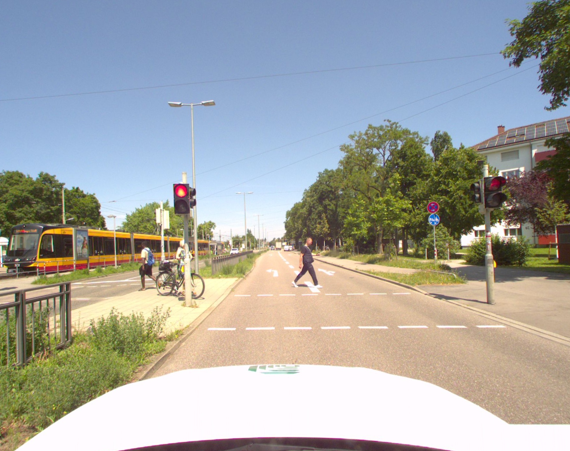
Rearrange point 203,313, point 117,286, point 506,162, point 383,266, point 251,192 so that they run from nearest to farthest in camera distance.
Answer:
point 203,313 < point 117,286 < point 383,266 < point 251,192 < point 506,162

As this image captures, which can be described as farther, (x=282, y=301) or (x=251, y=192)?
(x=251, y=192)

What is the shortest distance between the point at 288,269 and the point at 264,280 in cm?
711

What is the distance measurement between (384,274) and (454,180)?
18250mm

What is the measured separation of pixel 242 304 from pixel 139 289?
519 cm

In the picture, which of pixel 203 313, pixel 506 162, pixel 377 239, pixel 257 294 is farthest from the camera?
pixel 506 162

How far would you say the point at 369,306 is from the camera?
25.7 feet

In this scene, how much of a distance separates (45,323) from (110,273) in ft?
63.3

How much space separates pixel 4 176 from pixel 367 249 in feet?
202

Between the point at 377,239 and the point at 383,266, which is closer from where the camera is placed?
the point at 383,266

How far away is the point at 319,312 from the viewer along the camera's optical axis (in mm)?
7017

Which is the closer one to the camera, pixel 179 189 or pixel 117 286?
pixel 179 189

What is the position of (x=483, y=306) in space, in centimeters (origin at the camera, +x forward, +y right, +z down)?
(761, 466, 189)

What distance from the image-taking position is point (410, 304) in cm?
796

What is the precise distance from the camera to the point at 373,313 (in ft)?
23.1

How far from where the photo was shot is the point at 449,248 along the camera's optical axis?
87.2ft

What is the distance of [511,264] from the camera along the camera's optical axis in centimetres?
1765

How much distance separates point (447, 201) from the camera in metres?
28.3

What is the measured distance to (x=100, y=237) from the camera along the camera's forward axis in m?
25.6

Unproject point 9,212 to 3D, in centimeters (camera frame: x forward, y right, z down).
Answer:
(4766, -4330, -207)

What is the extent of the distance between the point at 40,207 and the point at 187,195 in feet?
189

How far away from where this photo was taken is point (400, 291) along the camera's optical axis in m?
10.1

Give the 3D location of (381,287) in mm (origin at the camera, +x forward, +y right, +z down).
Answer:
(11181, 3361, 2180)
